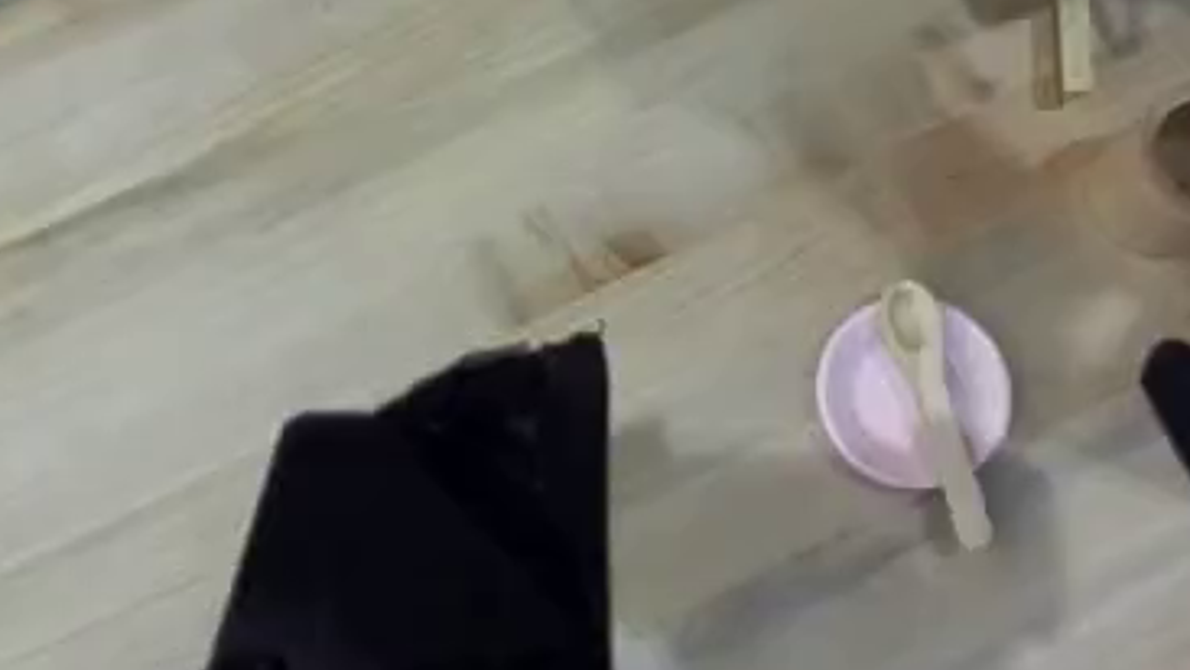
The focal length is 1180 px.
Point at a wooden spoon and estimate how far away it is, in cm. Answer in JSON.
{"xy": [915, 320], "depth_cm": 49.0}
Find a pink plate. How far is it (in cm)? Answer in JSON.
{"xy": [863, 391], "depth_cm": 49.5}
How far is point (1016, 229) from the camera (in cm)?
51.0
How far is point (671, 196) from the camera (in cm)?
52.4
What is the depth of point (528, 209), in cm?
52.7
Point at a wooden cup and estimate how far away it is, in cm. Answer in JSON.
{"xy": [1181, 174], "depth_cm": 49.1}
